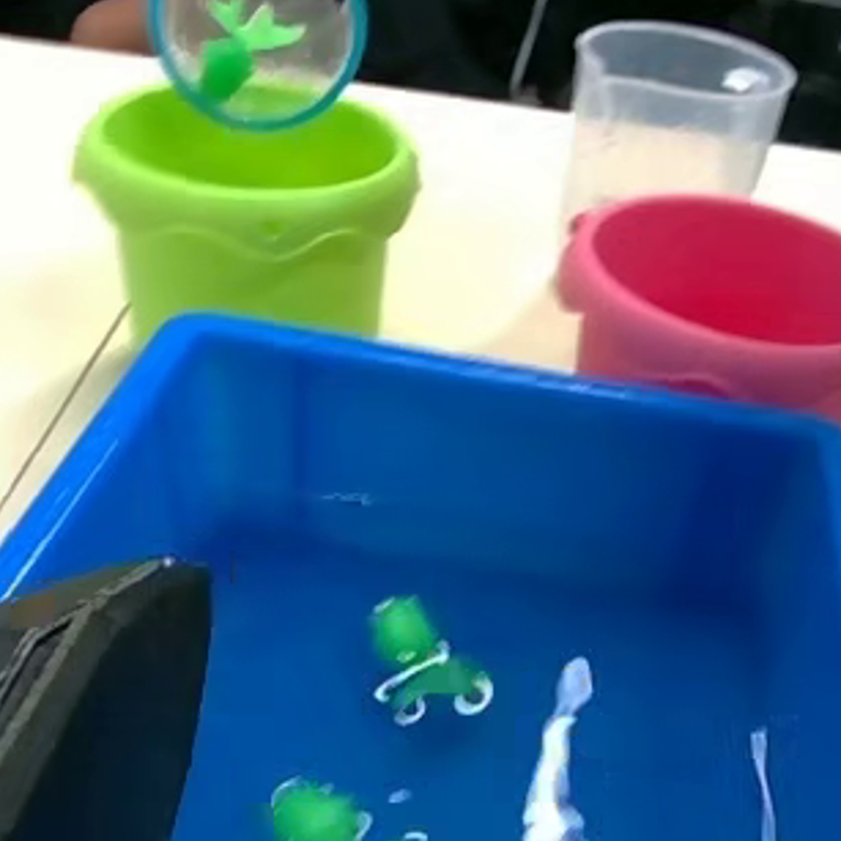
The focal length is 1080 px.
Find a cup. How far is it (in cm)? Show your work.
Pixel: (680, 113)
Opposite edges: (576, 116), (776, 131)
Span in pixels = sqrt((776 - 576)^2 + (131 - 116)^2) = 201 px
Actual span: about 8.7 cm
Depth = focal length * actual span / span in pixels = 1080 * 8.7 / 201 = 46.7 cm
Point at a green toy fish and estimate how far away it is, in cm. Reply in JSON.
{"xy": [321, 828], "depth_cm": 23.0}
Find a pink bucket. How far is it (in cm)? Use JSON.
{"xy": [691, 264], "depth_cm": 40.2}
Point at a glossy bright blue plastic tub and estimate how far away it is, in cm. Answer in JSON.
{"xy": [680, 541], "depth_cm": 30.1}
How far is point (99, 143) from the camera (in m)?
0.331
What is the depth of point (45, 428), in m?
0.370
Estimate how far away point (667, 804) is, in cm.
25.9
